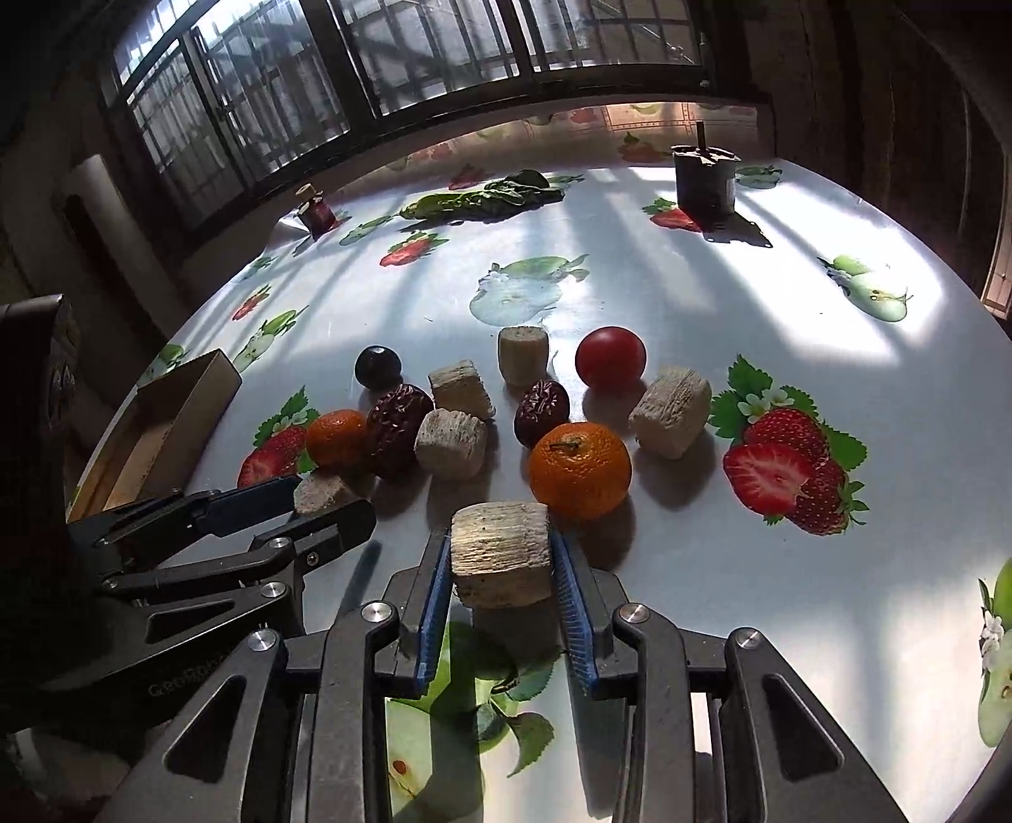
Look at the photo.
- Is the breadth of the red tomato at (611,357) smaller than 0.5 inches? Return a boolean.
- false
- From the camera's point of view, is the red tomato at (611,357) or the dark cup at (703,180) farther away?
- The dark cup is further.
- Find the real distance, not the image one, between the small jar at (315,211) and the red tomato at (611,357). Roughly is fine.
- Estimated: 26 inches.
